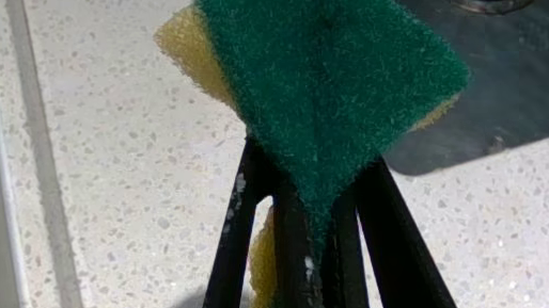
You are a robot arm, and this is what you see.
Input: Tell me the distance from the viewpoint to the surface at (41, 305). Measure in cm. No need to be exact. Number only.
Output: 27
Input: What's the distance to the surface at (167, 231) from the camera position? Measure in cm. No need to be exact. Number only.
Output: 30
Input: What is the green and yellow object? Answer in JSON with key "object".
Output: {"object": "sponge"}
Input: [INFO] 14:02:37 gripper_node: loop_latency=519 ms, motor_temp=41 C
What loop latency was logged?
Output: 519 ms
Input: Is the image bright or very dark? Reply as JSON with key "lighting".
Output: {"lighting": "bright"}
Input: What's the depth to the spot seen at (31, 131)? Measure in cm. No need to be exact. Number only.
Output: 31
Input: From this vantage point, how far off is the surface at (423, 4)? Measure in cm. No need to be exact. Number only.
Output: 66
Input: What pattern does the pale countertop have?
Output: It is speckled with small grey and tan flecks.
